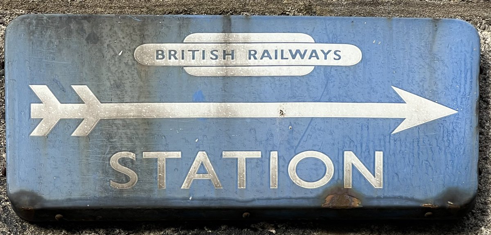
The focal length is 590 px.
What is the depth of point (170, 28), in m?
1.151
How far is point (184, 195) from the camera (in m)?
1.131
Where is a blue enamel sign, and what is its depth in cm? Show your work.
Position in the image: (242, 118)
Endpoints: (9, 118), (476, 118)
Span in the image = 476 - 9 = 467 px
Physical span ≈ 91.0 cm
Depth = focal length * physical span / span in the image = 590 * 91.0 / 467 = 115.0 cm
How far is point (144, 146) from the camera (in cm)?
113.5
